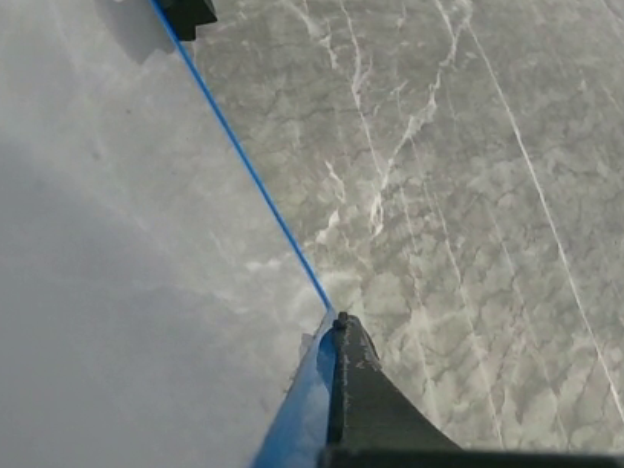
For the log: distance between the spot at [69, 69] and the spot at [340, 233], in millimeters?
111 mm.
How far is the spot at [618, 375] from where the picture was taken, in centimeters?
26.7 cm.
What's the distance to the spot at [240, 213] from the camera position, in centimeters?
21.5 cm.
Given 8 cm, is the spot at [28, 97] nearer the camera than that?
No.
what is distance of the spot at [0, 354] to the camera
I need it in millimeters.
154 mm.
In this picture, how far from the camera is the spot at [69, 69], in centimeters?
20.8 cm.
